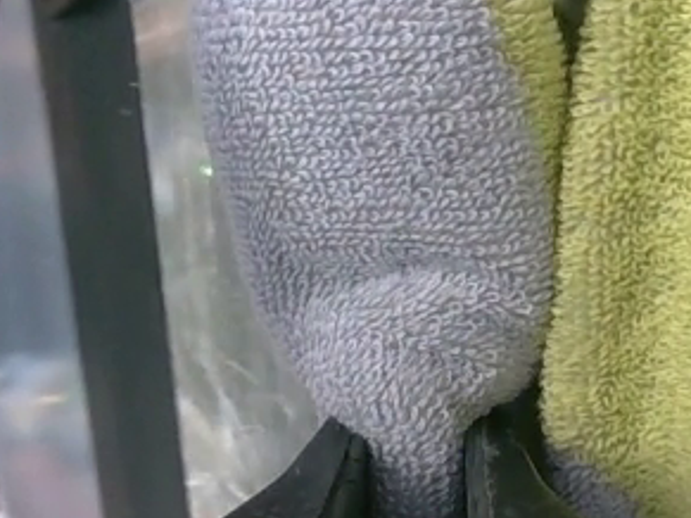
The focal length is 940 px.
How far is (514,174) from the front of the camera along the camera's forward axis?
0.120 meters

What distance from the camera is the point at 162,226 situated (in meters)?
0.326

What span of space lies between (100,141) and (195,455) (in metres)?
0.127

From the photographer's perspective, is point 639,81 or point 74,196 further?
point 74,196

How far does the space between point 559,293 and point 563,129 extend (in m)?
0.022

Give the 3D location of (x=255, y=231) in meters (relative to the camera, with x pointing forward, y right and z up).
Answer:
(0.136, -0.013, 0.004)

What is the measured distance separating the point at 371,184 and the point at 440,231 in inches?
0.43

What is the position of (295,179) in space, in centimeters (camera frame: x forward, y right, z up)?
(12.7, -0.6, 1.1)

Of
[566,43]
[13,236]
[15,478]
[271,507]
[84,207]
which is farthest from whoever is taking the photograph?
[15,478]

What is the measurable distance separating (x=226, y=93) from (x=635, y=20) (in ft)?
0.179

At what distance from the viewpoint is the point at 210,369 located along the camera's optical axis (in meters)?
0.301

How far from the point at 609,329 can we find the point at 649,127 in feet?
0.088

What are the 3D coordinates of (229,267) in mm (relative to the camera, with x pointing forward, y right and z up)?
(275, -33, -3)

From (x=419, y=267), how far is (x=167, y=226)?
8.16 inches

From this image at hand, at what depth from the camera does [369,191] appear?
0.407ft

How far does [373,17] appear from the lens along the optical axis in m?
0.118

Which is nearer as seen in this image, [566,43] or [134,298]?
[566,43]

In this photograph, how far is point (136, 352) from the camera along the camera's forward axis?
0.365 metres

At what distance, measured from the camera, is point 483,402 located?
12.5 cm

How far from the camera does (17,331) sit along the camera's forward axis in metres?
0.595

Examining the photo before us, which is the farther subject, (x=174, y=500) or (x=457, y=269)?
(x=174, y=500)

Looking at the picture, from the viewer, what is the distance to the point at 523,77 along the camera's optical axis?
0.118 m

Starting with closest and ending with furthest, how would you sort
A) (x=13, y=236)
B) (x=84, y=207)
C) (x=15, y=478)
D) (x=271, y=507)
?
(x=271, y=507) → (x=84, y=207) → (x=13, y=236) → (x=15, y=478)
